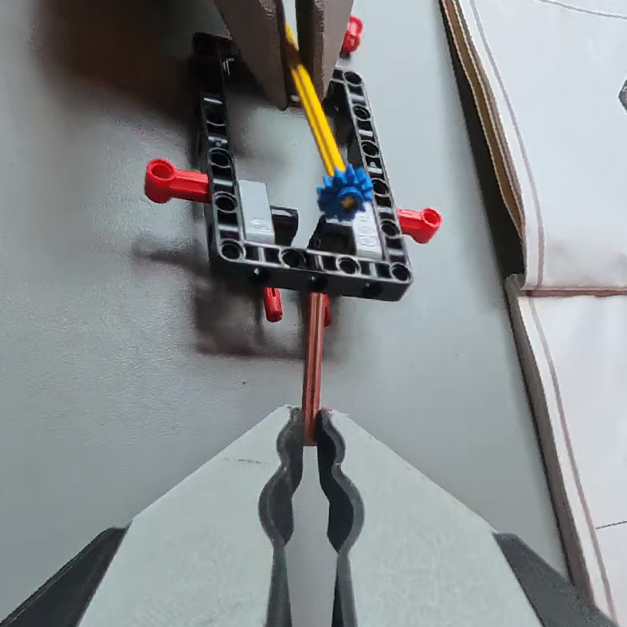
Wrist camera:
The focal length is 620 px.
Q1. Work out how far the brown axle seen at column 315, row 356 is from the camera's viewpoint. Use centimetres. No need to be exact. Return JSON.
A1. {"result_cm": 16}

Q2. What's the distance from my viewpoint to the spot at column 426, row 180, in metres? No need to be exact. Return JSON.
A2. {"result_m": 0.24}

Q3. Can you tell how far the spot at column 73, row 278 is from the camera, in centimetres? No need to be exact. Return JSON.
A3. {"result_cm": 18}

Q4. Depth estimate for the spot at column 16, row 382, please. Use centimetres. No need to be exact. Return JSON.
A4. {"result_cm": 16}

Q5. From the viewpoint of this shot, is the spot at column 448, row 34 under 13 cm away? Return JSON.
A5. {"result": false}

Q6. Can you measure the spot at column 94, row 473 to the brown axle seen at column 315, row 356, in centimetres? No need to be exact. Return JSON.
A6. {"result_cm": 6}

